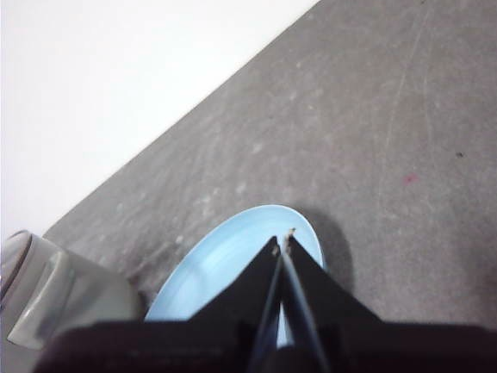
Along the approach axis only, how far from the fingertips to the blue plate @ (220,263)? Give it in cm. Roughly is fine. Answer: 20 cm
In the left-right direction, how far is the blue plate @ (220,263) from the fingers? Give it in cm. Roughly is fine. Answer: left by 6 cm
